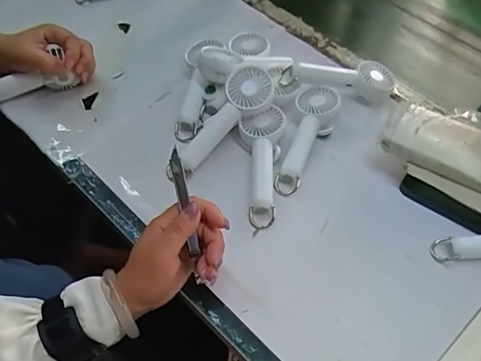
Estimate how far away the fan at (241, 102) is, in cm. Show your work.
Opposite edges: (179, 155), (270, 75)
True span: about 14.7 cm
Span in the image = sqrt((270 - 179)^2 + (155 - 75)^2) = 121 px
Focal length: about 440 px
Depth = focal length * true span / span in the image = 440 * 14.7 / 121 = 53.5 cm
